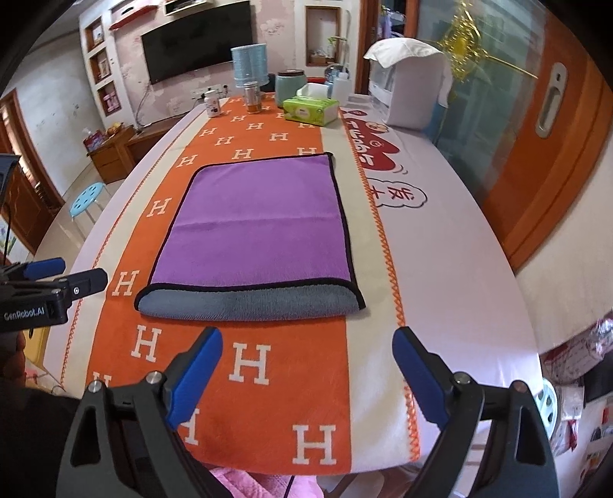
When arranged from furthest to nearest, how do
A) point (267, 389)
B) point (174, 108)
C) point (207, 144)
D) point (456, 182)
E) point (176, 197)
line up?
point (174, 108), point (207, 144), point (456, 182), point (176, 197), point (267, 389)

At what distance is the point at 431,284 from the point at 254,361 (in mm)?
249

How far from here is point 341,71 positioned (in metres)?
0.62

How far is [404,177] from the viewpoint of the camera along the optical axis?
1.426ft

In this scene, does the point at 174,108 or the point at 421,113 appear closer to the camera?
the point at 421,113

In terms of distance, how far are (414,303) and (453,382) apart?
228 millimetres

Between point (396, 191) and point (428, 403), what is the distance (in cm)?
40.7

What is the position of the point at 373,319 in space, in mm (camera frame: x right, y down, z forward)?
(78, 66, 265)

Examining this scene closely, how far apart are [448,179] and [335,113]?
374 mm

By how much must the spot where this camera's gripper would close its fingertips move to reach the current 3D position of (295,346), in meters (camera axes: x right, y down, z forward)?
(-0.014, 0.054, 0.119)

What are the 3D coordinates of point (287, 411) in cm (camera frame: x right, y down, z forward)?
(-2.1, 15.2, 20.6)

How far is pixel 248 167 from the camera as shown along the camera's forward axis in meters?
0.44

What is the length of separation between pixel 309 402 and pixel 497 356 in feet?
0.85

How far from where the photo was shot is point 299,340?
0.828 feet

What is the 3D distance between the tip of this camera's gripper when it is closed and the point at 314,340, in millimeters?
132

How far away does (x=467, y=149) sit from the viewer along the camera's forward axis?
518 mm

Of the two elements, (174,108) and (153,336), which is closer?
(153,336)

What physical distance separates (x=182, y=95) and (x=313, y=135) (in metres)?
2.18

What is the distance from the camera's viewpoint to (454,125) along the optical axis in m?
0.56

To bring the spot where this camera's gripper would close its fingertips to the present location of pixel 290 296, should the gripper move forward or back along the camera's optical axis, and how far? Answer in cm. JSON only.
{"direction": "forward", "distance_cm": 13.6}

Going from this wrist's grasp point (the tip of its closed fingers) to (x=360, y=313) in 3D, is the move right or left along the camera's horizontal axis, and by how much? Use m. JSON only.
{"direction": "right", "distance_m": 0.062}

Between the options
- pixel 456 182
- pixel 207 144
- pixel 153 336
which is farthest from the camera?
pixel 207 144

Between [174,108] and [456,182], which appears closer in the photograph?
[456,182]

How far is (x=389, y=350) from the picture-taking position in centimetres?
24.3

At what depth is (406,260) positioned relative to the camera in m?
0.32

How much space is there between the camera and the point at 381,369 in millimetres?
230

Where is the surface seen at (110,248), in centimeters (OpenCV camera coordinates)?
(-38.0, -2.9, 33.2)
